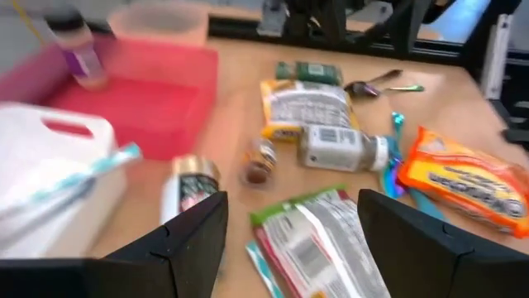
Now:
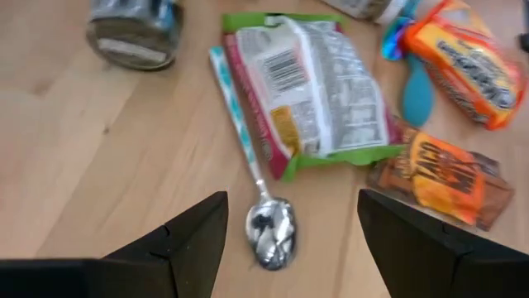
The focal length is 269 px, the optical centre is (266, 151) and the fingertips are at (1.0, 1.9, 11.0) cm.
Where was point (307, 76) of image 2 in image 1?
[329, 256]
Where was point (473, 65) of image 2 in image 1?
[468, 187]
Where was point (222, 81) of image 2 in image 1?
[263, 273]
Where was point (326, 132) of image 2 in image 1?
out of view
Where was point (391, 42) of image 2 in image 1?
[390, 183]
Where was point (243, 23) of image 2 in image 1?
[266, 215]
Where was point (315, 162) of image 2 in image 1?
out of view
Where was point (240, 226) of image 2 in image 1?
out of view
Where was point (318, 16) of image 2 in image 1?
[322, 189]
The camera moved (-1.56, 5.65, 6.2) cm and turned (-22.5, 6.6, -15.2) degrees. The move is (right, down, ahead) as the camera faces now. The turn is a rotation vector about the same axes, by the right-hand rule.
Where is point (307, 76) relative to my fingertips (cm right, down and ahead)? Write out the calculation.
Same point in image 1: (329, 256)
Lens distortion: small
With the camera's turn undone = (329, 256) rotated by (22.5, -6.6, 15.2) degrees = (280, 153)
Disparity in y = 153 - 76 = 77 px
Pixels from centre = 153 - 151 = 2 px
Depth = (focal length * move down - pixels from centre * move ahead) / disparity = (269 * 5.65 - 2 * 6.2) / 77 = (1519.85 - 12.4) / 77 = 1507.45 / 77 = 19.6 cm
Right of the camera = (x - centre x) * depth / focal length = (307 - 266) * 19.6 / 269 = 3.0 cm
Down from the camera = (y - centre y) * depth / focal length = (76 - 151) * 19.6 / 269 = -5.5 cm
From the fingertips = (right, down, depth) - fingertips = (3.0, -5.5, 19.6) - (1.0, 1.9, 11.0) = (2.0, -7.4, 8.6) cm
Between the fingers? no
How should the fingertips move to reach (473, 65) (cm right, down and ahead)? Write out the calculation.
Same point in image 1: (468, 187)
Lens distortion: small
With the camera's turn undone = (468, 187) rotated by (22.5, -6.6, 15.2) degrees = (420, 127)
Disparity in y = 127 - 65 = 62 px
Pixels from centre = 127 - 151 = -24 px
Depth = (focal length * move down - pixels from centre * move ahead) / disparity = (269 * 5.65 - (-24) * 6.2) / 62 = (1519.85 - (-148.8)) / 62 = 1668.65 / 62 = 26.9 cm
Right of the camera: about 21.0 cm
Down from the camera: about -8.7 cm
From the fingertips = (right, down, depth) - fingertips = (21.0, -8.7, 26.9) - (1.0, 1.9, 11.0) = (20.0, -10.6, 15.9) cm
Between the fingers? no
